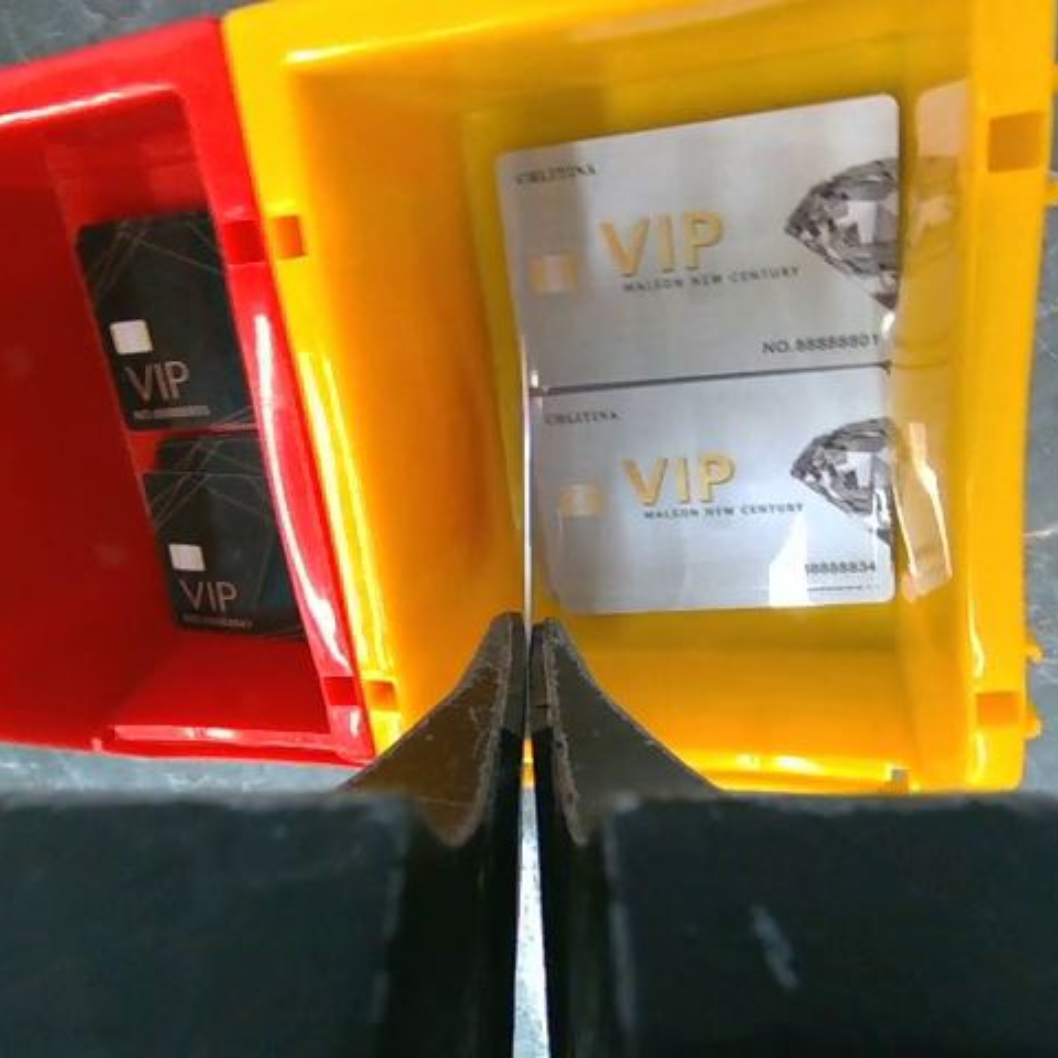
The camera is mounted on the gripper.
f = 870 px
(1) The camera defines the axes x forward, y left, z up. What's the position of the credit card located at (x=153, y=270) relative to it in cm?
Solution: [22.9, 10.3, 7.0]
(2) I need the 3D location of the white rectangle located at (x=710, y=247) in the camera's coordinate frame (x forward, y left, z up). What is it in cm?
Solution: [19.0, -3.8, 6.3]
